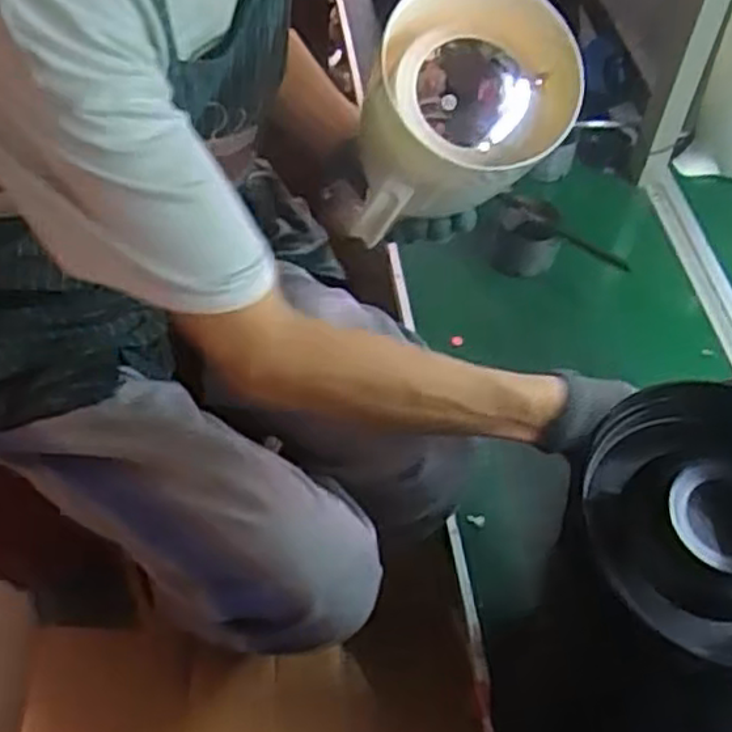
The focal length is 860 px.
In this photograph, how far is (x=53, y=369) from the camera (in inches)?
29.06

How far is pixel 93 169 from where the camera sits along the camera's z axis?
0.499 metres

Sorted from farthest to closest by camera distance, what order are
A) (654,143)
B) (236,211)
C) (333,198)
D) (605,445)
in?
(333,198) → (654,143) → (236,211) → (605,445)

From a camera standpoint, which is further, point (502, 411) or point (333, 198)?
point (333, 198)

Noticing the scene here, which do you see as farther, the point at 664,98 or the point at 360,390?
the point at 664,98

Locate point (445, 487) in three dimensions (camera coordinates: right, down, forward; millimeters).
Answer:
(66, 100, 700)

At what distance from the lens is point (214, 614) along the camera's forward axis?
2.106ft

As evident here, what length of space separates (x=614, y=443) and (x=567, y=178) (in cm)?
66.5

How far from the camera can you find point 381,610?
0.942 meters

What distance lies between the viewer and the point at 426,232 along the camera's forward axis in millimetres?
831

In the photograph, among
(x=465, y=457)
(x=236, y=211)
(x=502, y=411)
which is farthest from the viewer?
(x=465, y=457)

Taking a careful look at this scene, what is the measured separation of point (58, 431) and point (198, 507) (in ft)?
0.503

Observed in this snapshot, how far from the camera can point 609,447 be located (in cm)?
47.7

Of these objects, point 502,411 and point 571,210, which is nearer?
point 502,411

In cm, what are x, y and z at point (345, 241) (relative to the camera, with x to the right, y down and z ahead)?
(-4.9, -29.2, 201.4)

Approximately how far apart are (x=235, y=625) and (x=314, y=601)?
2.87 inches

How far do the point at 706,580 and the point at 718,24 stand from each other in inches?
26.42

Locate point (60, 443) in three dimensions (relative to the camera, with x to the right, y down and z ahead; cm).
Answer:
(-24.2, 6.1, 69.1)

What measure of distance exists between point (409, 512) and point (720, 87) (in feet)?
2.020

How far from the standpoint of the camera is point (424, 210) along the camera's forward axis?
799mm

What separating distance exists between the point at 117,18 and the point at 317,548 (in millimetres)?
364

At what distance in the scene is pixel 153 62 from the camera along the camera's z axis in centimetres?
49.6

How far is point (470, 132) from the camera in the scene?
0.689m
